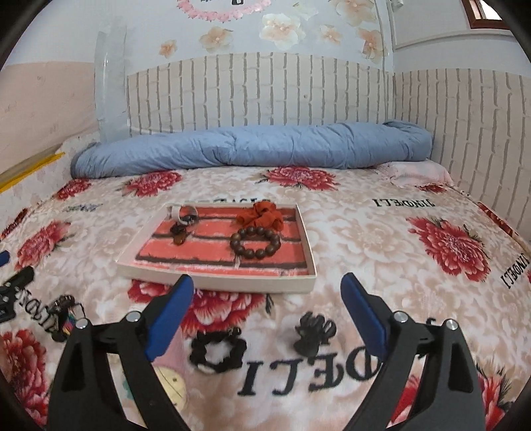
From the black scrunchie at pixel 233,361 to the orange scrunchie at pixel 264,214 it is 30.2 centimeters.
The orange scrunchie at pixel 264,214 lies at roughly 43.3 centimeters from the camera.
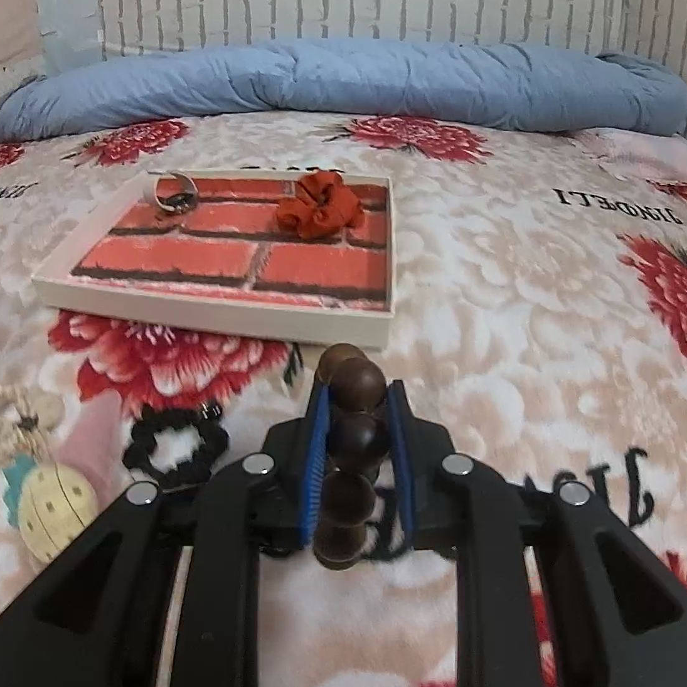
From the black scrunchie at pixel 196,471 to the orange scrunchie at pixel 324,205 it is 27.8 centimeters.
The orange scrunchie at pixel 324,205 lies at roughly 38.4 centimeters from the camera.
